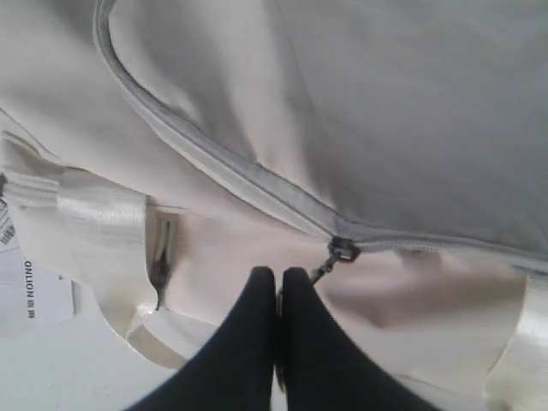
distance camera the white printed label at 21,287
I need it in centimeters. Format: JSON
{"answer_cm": 34.9}
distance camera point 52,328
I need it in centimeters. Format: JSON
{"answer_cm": 33.4}
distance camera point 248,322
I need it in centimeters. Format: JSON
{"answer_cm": 8.6}
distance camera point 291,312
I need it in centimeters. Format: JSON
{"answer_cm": 9.2}
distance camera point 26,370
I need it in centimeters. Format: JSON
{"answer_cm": 32.5}
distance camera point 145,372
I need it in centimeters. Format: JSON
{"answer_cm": 31.2}
